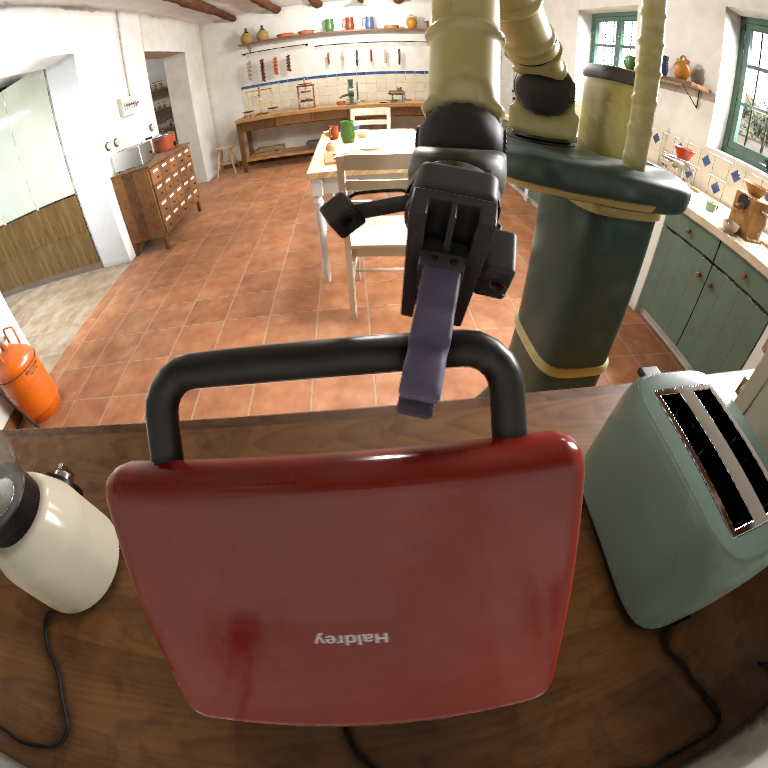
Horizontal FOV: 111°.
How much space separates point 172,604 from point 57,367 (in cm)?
286.7

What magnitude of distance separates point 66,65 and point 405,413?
157.80 inches

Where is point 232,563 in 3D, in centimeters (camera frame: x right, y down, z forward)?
(-8.6, 10.2, 19.8)

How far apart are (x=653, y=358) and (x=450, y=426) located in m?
2.042

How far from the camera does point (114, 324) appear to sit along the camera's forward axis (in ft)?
7.901

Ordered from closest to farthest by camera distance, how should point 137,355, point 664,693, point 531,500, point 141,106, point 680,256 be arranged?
1. point 531,500
2. point 664,693
3. point 680,256
4. point 137,355
5. point 141,106

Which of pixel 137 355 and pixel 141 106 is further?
pixel 141 106

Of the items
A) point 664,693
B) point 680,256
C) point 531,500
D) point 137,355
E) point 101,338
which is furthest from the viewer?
point 101,338

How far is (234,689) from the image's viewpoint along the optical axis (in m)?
0.211

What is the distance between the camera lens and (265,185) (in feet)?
14.814

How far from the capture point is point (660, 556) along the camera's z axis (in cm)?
30.3

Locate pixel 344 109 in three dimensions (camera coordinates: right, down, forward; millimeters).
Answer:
(-560, -3890, 4682)

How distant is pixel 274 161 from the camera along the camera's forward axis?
18.370 feet

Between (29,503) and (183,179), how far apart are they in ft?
13.857

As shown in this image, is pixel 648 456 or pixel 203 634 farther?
pixel 648 456

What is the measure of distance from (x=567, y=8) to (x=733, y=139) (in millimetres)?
2663

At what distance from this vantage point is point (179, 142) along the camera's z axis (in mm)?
4551

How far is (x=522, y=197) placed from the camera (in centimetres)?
389.8

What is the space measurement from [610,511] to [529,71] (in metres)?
0.701

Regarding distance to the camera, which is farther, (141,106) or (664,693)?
(141,106)

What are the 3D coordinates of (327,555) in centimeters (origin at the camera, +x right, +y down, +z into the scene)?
(-3.0, 9.3, 19.9)

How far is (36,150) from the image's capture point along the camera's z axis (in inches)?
85.05

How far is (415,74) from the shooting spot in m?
4.808
